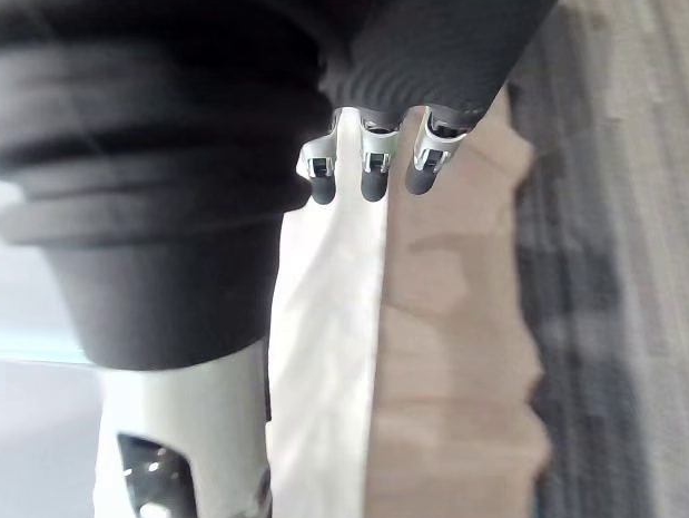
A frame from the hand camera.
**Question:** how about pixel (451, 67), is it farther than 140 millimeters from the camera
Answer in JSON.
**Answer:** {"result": false}

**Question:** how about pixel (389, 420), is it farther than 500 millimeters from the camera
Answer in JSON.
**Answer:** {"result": false}

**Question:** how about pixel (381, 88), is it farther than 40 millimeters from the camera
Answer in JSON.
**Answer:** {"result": true}

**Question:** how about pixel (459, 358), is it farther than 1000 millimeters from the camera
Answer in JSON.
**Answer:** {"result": false}

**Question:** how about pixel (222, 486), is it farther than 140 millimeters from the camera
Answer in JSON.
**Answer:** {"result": false}

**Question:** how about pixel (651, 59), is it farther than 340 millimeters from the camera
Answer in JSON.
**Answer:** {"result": true}

